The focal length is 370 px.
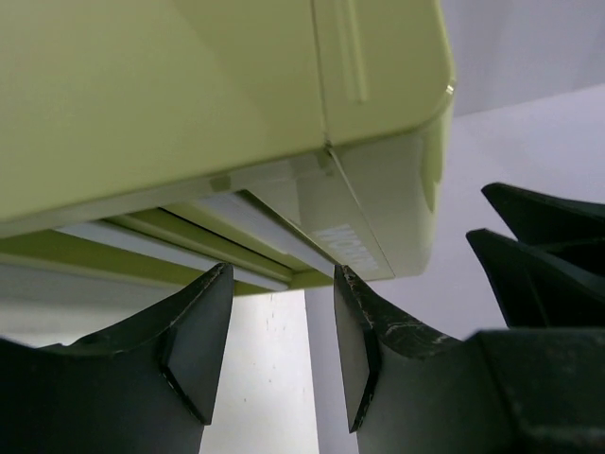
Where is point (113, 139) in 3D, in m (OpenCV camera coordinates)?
(-0.057, -0.029, 0.116)

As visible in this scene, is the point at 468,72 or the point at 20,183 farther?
the point at 468,72

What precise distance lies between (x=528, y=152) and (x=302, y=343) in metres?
0.528

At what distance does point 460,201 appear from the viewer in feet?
2.242

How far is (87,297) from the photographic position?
227 millimetres

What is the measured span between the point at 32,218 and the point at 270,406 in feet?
1.327

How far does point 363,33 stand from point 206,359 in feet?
0.329

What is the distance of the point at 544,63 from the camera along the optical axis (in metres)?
0.585

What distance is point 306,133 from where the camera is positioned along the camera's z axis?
0.312ft

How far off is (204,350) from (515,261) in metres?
0.196

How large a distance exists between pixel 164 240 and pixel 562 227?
0.250 m

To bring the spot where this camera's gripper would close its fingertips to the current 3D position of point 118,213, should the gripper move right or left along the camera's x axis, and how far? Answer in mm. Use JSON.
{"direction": "left", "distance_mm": 54}

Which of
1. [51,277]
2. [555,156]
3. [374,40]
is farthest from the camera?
[555,156]

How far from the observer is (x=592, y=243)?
0.239 metres

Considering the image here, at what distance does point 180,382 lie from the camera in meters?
0.084

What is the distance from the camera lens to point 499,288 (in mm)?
239

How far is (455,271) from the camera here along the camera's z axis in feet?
2.163

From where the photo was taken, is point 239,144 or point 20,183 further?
point 20,183

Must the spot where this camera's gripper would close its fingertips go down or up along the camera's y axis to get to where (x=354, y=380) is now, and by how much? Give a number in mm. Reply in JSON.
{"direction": "down", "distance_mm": 21}

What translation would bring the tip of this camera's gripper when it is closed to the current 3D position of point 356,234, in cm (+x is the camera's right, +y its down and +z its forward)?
(3.5, -1.5, 3.0)

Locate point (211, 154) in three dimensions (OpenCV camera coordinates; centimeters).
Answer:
(-2.3, -2.1, 10.3)

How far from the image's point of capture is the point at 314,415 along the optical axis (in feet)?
2.024

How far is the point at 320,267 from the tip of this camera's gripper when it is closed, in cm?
11.0

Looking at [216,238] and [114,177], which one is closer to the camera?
[114,177]

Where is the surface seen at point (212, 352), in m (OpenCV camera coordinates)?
(-0.026, 0.037, 0.114)

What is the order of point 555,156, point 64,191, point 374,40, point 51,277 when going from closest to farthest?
1. point 374,40
2. point 64,191
3. point 51,277
4. point 555,156

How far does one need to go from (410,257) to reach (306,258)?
74mm
